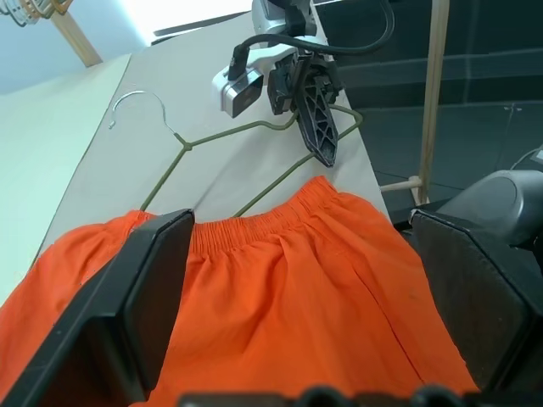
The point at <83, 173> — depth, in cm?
approximately 48.9 centimetres
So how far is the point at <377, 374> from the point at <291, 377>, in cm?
approximately 5.4 centimetres
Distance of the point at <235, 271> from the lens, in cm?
approximately 28.5 centimetres
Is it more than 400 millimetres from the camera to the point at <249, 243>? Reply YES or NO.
NO
